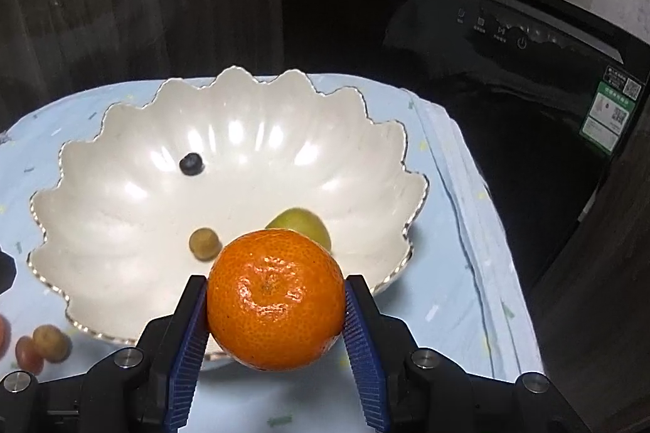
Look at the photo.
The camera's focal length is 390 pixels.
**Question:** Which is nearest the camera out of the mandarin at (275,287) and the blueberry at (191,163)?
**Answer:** mandarin

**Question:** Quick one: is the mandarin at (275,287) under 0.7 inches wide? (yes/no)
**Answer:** No.

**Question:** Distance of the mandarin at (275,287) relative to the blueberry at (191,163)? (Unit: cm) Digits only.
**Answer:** 26.0

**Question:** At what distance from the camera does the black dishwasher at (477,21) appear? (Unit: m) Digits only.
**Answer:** 0.371

